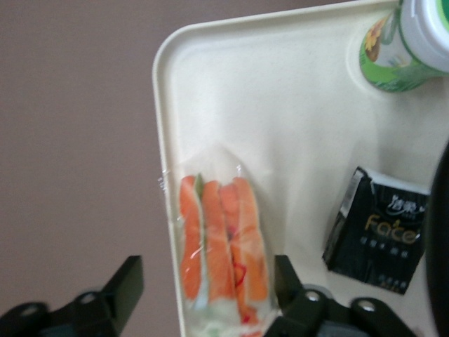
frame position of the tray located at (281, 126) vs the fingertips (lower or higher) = higher
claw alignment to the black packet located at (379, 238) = 106mm to the right; 7mm up
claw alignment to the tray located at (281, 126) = 49mm to the right; 78mm up
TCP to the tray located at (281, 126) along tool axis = 55mm
